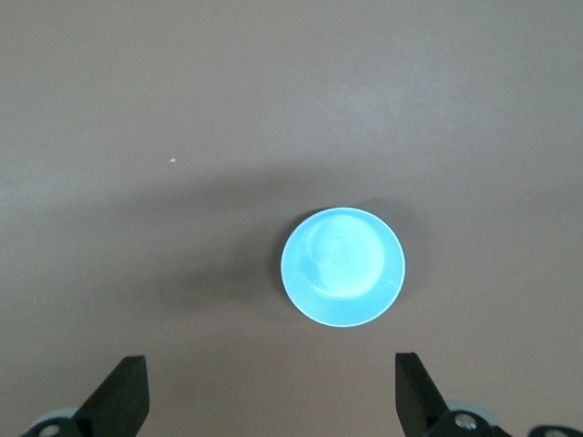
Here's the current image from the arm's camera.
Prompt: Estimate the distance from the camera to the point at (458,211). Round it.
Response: about 44 centimeters

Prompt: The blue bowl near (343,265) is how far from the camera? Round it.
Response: about 45 centimeters

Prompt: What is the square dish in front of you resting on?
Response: The dish is actually round, and it's resting on a plain grey-brown surface.

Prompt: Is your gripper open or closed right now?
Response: My gripper is open, with its two fingers wide apart.

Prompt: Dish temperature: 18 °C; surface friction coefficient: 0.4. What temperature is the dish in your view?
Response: The dish is at 18 °C.

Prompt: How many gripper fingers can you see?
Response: I can see two gripper fingers.

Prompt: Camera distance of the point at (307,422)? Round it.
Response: about 48 centimeters

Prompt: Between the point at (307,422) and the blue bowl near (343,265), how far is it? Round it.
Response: about 19 centimeters

